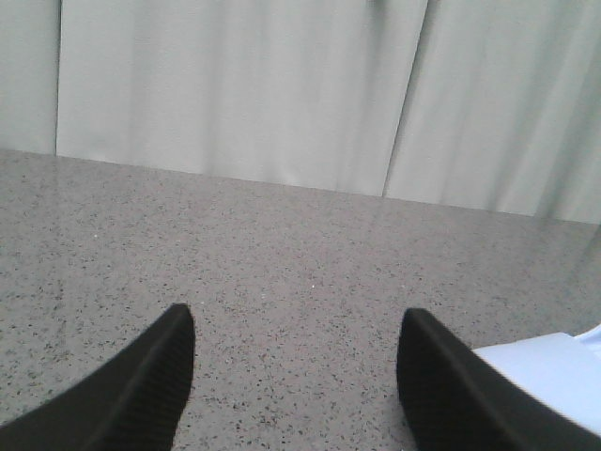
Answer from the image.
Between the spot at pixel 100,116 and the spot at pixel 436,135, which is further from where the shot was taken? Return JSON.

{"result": "spot at pixel 436,135"}

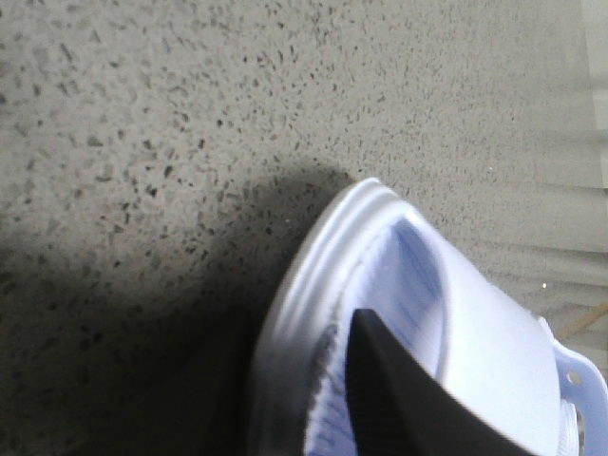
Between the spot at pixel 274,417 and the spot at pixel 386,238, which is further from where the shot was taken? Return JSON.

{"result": "spot at pixel 386,238"}

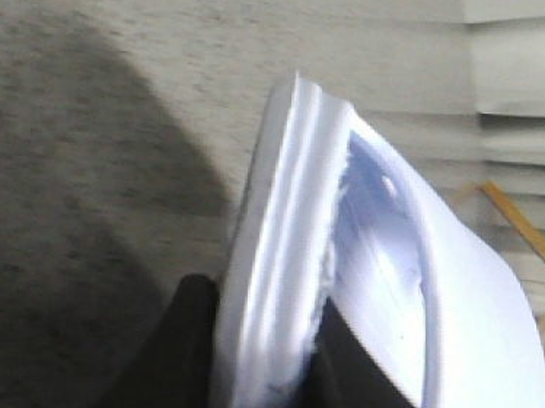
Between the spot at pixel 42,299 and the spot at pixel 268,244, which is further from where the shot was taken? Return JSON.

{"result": "spot at pixel 42,299"}

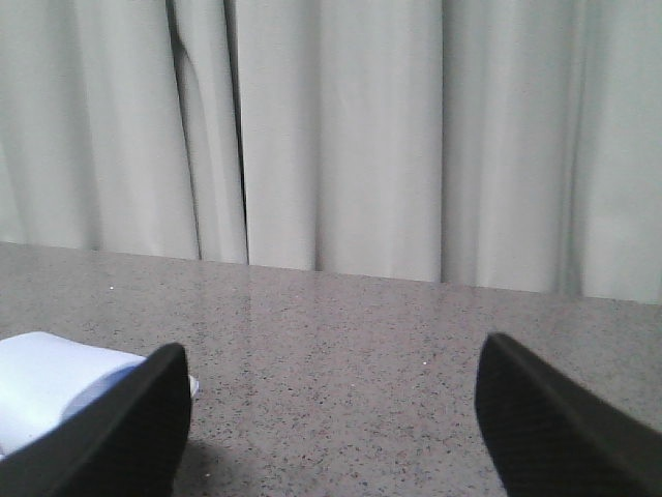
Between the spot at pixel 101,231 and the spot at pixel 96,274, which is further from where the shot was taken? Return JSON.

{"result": "spot at pixel 101,231"}

